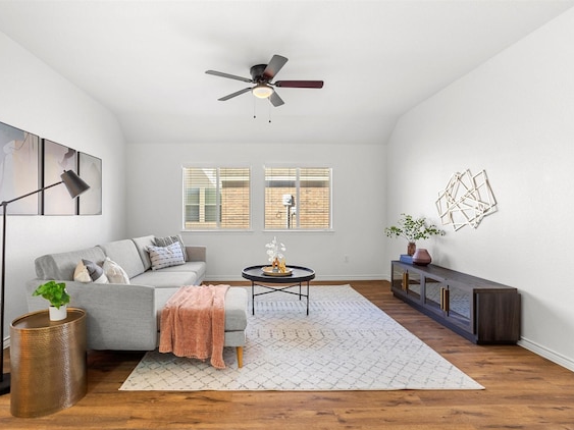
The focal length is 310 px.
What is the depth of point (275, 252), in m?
4.02
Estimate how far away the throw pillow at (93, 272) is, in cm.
270.1
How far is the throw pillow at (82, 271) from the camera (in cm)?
258.0
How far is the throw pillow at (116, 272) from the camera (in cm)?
298.4
